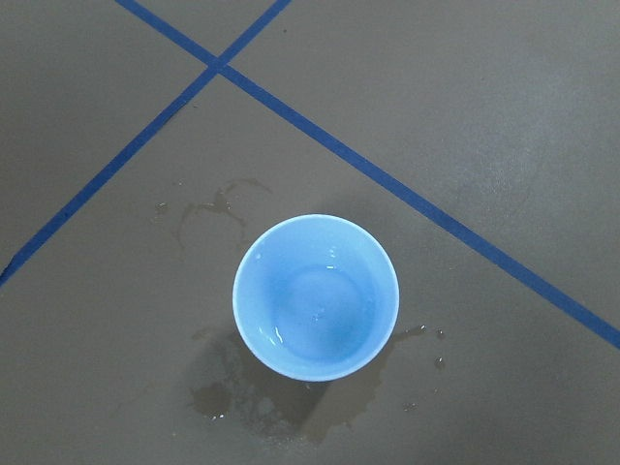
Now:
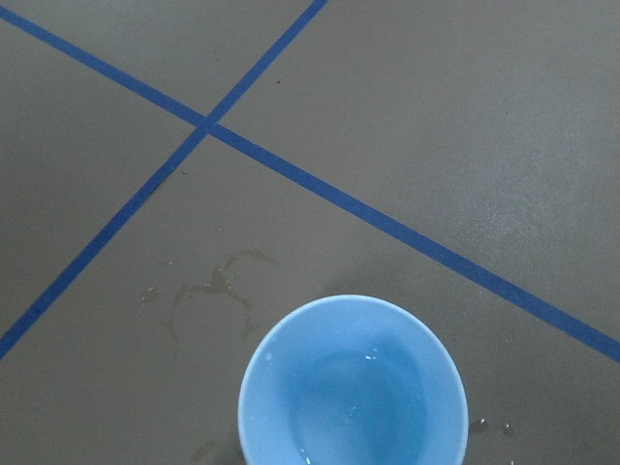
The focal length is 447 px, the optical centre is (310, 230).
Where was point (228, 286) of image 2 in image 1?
[228, 207]
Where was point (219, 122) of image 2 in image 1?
[228, 63]
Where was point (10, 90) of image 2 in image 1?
[38, 15]
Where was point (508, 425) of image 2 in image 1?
[441, 331]
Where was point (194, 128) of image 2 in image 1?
[206, 67]
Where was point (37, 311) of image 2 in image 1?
[66, 214]
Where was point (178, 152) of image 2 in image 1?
[191, 87]
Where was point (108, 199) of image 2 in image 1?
[128, 124]
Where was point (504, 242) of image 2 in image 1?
[461, 190]
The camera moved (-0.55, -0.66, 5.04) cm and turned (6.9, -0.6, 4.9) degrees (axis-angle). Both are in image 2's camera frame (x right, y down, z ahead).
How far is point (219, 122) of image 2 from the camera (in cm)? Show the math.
Same point in image 1: (228, 63)
Lens distortion: small
Corrected for the turn = (228, 63) rotated by (-6.9, 0.6, -4.9) degrees = (224, 129)
Disparity in y = 129 - 122 = 7 px, too small to triangulate
Depth ~ 30.9 cm
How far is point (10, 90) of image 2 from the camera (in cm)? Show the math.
Same point in image 1: (38, 15)
Lens distortion: small
Corrected for the turn = (38, 15) rotated by (-6.9, 0.6, -4.9) degrees = (42, 101)
Disparity in x = 42 - 10 = 32 px
Pixels from centre = 42 - 310 = -268 px
Depth = (focal length * move right - pixels from centre * move ahead) / disparity = (447 * (-0.55) - (-268) * 5.04) / 32 = (-245.85 - (-1350.72)) / 32 = 1104.87 / 32 = 34.5 cm
